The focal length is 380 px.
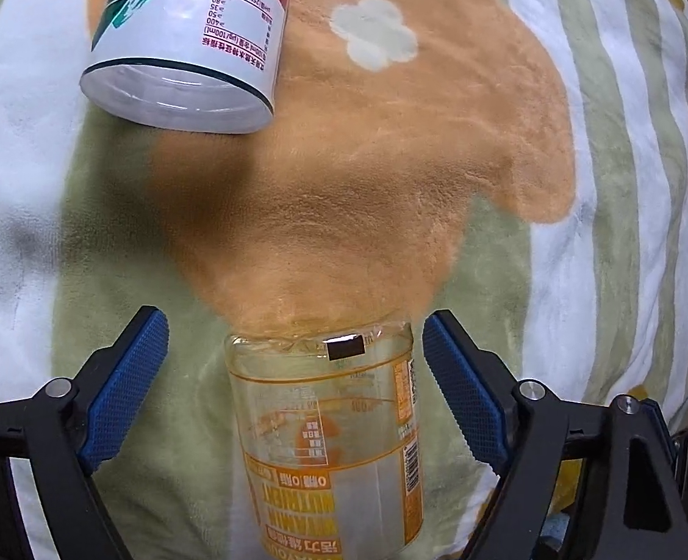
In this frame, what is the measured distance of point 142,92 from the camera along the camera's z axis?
92 mm

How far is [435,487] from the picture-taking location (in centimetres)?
16.5

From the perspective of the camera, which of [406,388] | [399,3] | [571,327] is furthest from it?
[571,327]

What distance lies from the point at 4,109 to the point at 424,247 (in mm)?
187

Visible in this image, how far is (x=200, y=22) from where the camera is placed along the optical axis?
74mm

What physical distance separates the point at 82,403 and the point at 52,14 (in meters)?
0.157

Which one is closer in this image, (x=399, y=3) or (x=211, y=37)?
(x=211, y=37)

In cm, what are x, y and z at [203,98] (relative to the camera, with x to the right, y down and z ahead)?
(-4.1, -5.3, 9.5)

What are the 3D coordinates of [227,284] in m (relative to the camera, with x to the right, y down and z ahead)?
(-0.042, 0.002, 0.133)

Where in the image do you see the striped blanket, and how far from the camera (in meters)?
(449, 218), 0.160 meters

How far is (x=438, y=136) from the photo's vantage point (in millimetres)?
154

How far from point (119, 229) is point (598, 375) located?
27.5 centimetres

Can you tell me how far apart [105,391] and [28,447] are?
24 mm

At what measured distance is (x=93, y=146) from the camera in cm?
10.9

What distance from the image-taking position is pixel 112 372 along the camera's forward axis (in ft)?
0.246

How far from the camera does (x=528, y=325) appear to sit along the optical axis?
176mm

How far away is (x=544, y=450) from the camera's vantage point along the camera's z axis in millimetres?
63

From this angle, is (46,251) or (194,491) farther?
(194,491)

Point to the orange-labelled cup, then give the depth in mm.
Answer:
(333, 456), 92 mm
